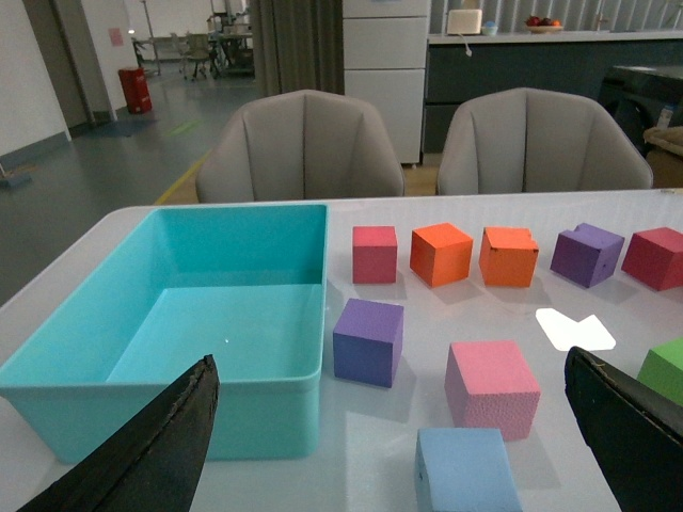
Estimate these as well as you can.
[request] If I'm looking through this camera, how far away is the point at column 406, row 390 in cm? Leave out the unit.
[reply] 42.2
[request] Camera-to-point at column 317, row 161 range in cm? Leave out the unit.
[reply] 103.2
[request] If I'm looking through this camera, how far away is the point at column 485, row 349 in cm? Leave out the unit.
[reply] 37.6
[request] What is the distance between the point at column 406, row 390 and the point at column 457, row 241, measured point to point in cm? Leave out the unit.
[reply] 22.2
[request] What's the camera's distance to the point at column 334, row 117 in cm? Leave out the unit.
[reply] 100.7
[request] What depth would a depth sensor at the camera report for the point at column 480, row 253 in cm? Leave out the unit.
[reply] 60.0
